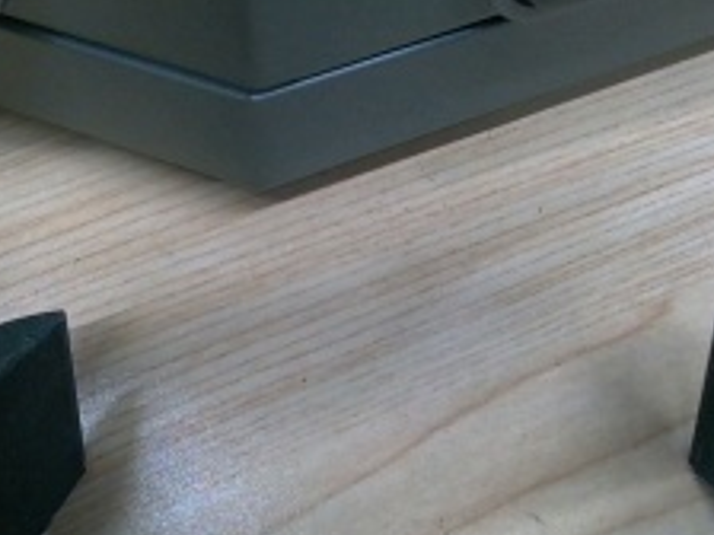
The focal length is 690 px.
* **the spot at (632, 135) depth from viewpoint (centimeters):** 13.2
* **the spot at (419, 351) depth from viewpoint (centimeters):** 10.8
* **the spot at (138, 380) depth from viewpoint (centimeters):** 10.3
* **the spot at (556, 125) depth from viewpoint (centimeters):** 13.2
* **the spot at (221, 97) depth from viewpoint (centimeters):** 9.2
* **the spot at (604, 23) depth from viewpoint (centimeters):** 11.4
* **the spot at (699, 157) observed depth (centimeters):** 13.0
